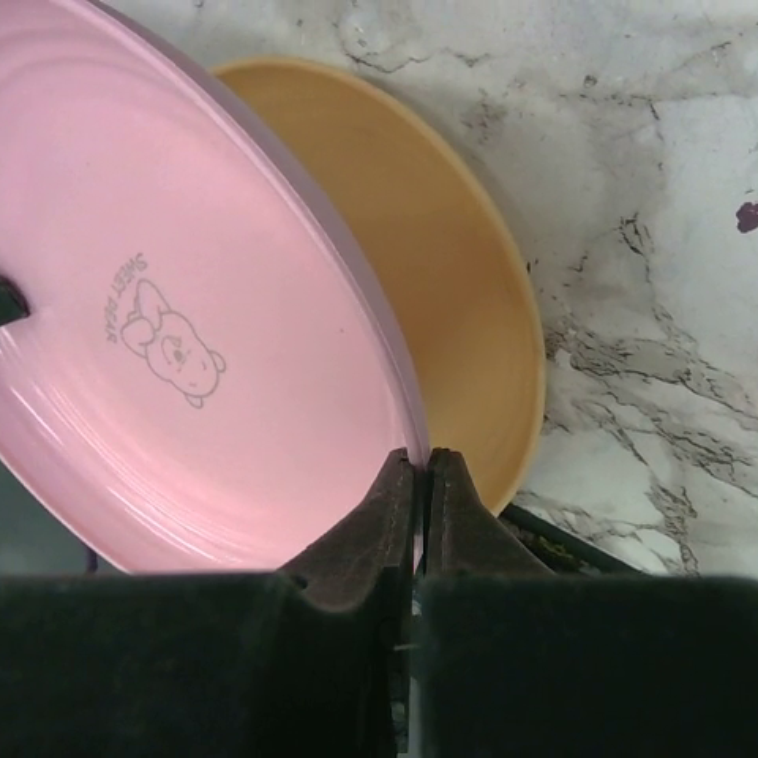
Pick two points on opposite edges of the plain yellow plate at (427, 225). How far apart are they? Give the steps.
Real size ≈ 14.1 cm
Edges: (311, 63), (534, 447)
Apparent size = √((534 - 311)² + (447 - 63)²) = 444 px
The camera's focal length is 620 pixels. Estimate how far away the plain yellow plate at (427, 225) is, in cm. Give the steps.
Depth = focal length × real size / apparent size = 620 × 14.1 / 444 = 19.7 cm
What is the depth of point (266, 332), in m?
0.166
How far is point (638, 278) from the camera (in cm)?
19.7
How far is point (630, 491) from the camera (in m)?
0.232
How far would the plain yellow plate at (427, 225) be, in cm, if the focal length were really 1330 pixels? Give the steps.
Depth = focal length × real size / apparent size = 1330 × 14.1 / 444 = 42.2 cm
